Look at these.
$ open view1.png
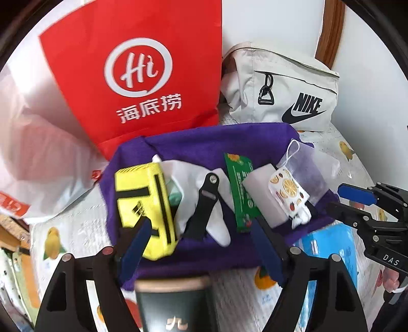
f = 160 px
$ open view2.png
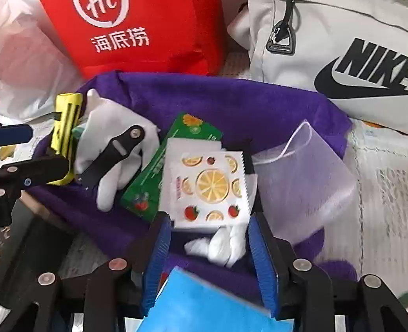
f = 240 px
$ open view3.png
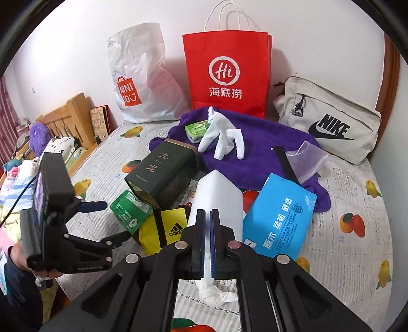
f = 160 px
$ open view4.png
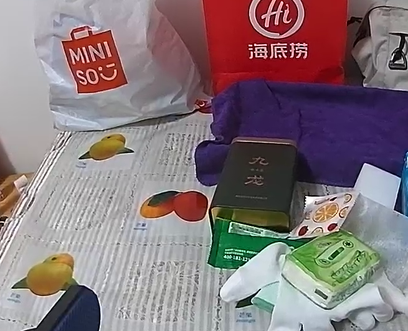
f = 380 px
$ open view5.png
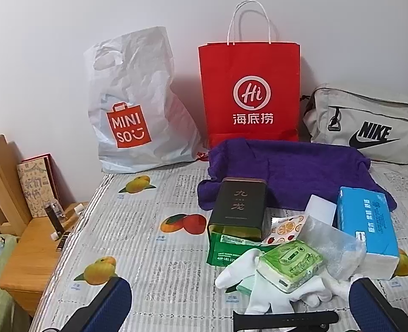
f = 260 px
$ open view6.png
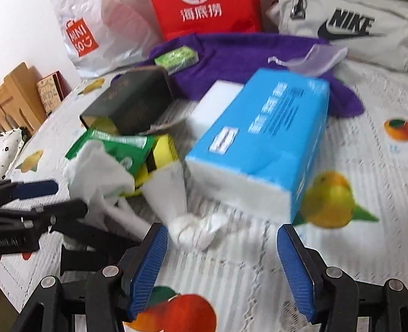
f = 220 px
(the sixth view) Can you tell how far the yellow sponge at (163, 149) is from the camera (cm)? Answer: 23.2 centimeters
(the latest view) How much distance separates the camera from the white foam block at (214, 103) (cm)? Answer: 25.2 centimeters
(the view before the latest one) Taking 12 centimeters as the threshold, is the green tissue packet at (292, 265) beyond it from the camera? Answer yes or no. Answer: yes
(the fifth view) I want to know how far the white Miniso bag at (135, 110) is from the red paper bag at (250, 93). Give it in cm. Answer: 25.8 centimeters
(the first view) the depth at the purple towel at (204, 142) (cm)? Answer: 26.8 centimeters
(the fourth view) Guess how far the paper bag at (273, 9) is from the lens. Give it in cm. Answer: 55.1 centimeters
